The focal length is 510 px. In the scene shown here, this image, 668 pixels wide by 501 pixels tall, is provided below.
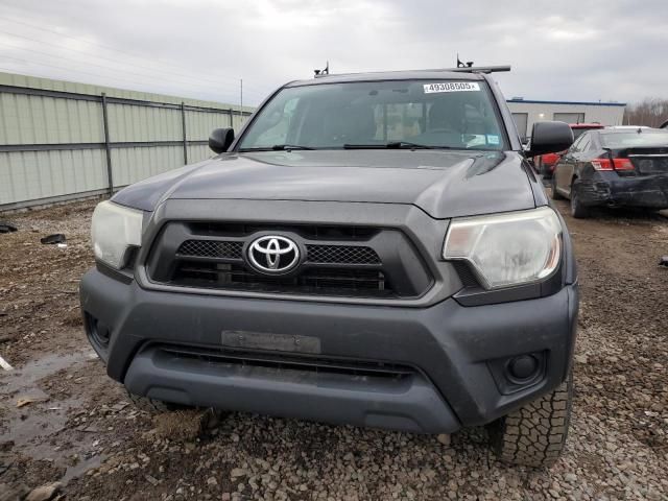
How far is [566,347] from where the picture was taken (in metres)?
1.70

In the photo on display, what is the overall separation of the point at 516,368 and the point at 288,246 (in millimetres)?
866

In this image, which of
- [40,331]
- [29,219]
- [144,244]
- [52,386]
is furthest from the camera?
[29,219]

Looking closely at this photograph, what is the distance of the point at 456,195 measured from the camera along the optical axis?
70.1 inches

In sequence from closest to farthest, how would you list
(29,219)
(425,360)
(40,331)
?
(425,360)
(40,331)
(29,219)

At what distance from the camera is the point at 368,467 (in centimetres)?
219

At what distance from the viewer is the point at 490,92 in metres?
3.13

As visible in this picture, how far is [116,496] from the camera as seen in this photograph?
200 centimetres

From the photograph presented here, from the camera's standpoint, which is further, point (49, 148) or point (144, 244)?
point (49, 148)

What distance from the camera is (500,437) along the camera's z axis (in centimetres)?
208

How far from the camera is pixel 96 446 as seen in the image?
233 cm

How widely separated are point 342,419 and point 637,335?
2826 mm

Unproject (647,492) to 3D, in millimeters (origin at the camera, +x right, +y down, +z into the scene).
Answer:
(1237, 953, 2016)

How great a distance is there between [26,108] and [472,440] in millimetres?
9540

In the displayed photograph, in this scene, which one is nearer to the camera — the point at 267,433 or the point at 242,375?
the point at 242,375

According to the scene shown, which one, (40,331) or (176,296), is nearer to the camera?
(176,296)

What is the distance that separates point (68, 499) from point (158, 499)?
0.34 meters

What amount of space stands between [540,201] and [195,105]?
14267 millimetres

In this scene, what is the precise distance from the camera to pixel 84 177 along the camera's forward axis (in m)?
10.6

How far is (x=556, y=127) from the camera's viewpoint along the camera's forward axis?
3018mm

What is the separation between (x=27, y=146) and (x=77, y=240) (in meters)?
3.41

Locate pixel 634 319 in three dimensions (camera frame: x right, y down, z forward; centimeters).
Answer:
(230, 53, 391)

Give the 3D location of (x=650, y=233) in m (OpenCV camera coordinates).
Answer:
(4.53, -0.25, 7.30)
